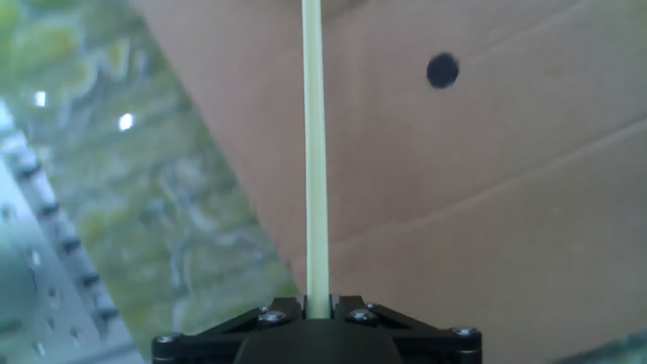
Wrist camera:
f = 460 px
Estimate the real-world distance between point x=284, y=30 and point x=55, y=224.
28.2 centimeters
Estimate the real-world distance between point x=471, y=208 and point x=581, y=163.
9.2 centimeters
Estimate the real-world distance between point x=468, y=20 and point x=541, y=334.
27.6 centimeters
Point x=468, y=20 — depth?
35.0 centimeters
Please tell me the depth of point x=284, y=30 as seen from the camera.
36.6 centimeters
